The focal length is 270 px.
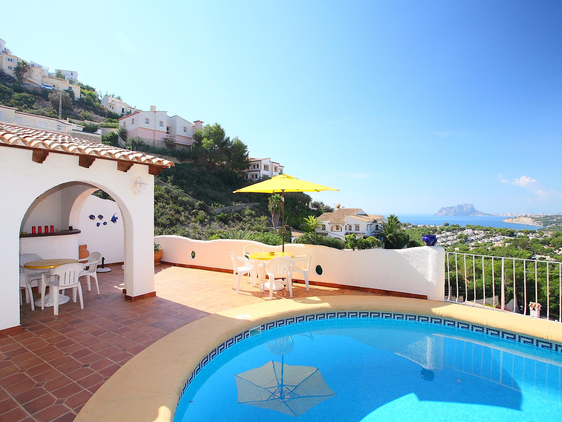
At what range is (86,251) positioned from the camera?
26.0ft

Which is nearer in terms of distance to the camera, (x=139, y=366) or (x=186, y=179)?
(x=139, y=366)

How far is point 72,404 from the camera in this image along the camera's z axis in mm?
2543

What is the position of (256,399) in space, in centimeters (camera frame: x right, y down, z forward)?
(-26, 205, 299)

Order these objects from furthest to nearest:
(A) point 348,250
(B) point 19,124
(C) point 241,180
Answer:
(C) point 241,180
(B) point 19,124
(A) point 348,250

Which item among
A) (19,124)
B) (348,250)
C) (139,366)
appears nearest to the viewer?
(139,366)

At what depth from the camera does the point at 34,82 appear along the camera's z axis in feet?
182

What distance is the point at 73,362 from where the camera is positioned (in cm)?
332

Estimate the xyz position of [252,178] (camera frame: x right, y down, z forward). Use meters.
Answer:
(-5.23, -5.93, 49.72)

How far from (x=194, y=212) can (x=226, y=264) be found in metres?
22.5

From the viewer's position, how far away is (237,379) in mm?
3338

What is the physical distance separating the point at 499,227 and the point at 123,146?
50.8 meters

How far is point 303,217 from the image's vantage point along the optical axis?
130ft

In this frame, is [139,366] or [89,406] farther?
[139,366]

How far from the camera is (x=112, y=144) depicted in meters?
39.0

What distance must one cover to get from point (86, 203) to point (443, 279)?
9.83m

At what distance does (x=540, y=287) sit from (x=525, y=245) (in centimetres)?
324

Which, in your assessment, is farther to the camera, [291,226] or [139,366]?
[291,226]

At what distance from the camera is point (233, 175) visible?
43188mm

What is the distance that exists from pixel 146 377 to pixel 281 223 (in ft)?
110

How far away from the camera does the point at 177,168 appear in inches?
1521

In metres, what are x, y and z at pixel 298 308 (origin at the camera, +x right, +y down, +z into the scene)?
(0.32, 1.80, 5.07)

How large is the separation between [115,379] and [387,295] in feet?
17.0
